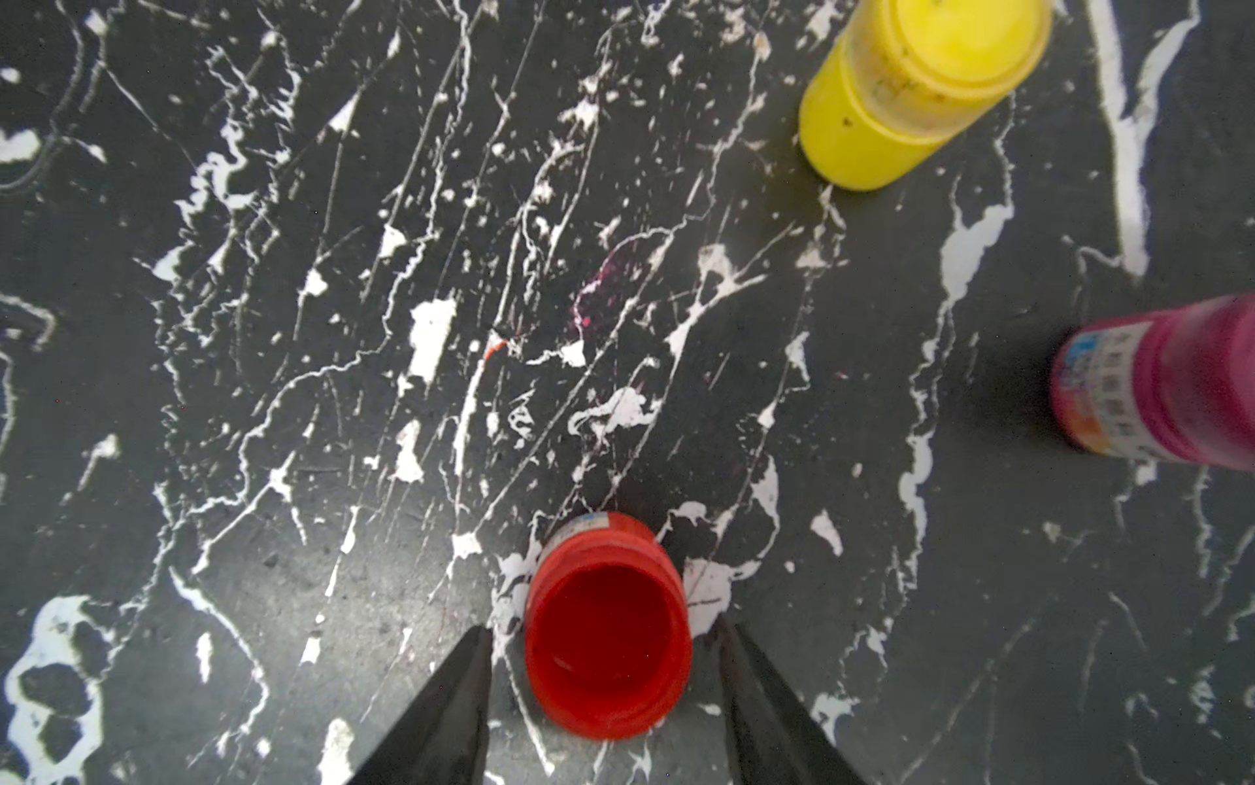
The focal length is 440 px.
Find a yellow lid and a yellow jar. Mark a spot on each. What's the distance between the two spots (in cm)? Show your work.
Yellow lid: at (974, 42), depth ≈ 8.1 cm
Yellow jar: at (925, 61), depth ≈ 8.1 cm
Gap across the image ≈ 0.9 cm
Depth gap = 8.1 - 8.1 = 0.0 cm
Total distance = √(gap across the image² + depth gap²) = √(0.9² + 0.0²) = 0.9 cm
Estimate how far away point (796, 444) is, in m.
0.112
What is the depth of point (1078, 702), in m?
0.113
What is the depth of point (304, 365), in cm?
10.7
